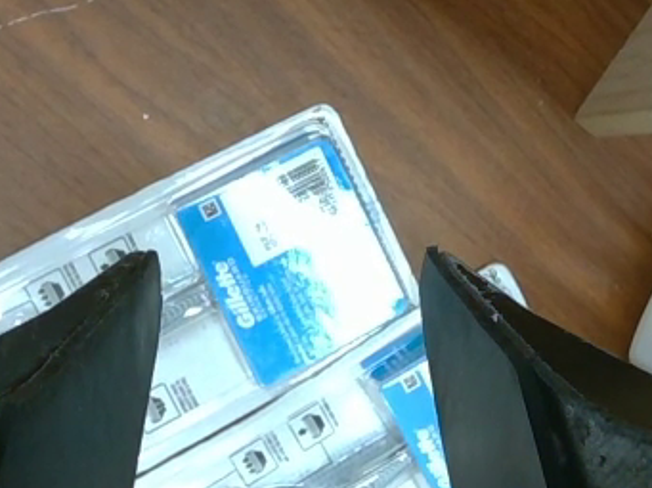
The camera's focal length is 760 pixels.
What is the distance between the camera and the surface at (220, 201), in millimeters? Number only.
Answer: 294
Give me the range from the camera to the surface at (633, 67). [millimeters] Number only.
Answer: 331
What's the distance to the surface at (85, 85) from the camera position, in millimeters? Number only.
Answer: 299
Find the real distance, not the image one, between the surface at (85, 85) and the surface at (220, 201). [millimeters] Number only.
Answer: 75
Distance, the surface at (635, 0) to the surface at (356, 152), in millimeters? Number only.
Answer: 154
